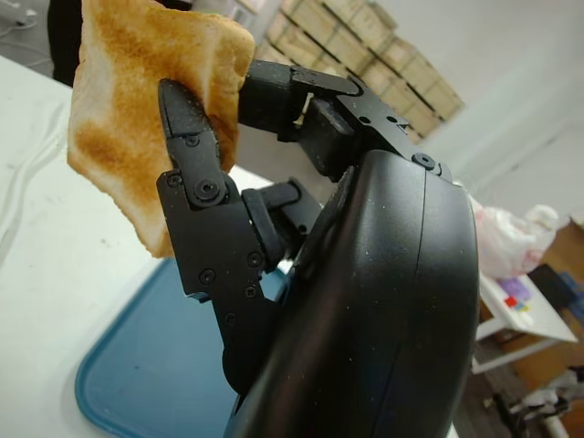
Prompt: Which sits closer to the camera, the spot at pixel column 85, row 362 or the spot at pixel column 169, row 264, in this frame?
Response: spot at pixel column 85, row 362

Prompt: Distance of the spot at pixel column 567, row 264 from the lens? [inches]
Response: 103.1

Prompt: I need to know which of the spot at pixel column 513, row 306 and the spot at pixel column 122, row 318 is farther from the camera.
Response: spot at pixel column 513, row 306

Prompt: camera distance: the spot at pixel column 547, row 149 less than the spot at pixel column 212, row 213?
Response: No.

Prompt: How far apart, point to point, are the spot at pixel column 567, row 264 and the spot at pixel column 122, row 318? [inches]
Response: 148.6

